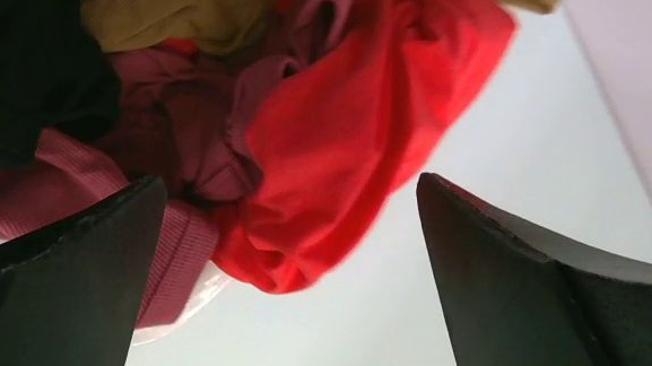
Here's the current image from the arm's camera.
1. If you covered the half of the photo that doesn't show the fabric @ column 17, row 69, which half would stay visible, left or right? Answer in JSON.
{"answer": "left"}
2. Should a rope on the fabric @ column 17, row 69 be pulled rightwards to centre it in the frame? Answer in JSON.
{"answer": "yes"}
